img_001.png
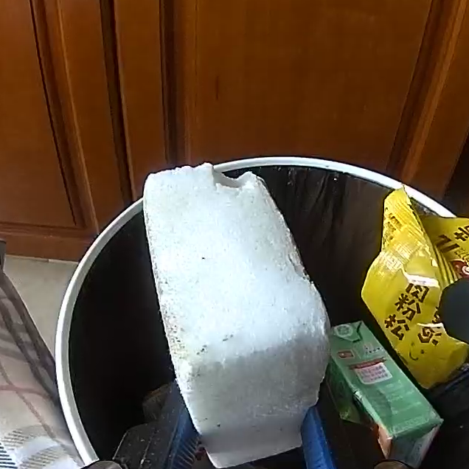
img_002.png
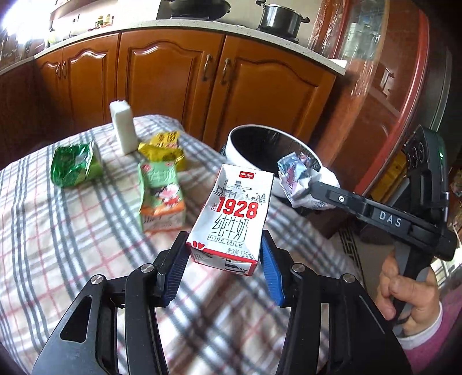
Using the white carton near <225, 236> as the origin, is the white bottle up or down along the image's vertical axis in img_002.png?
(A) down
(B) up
B
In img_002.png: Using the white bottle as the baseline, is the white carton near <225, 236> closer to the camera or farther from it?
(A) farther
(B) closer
B
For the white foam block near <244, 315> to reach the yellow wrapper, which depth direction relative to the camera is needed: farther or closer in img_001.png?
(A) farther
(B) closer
A
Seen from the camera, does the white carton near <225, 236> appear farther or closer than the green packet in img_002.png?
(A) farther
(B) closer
B
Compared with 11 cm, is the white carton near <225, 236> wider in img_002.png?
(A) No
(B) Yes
A
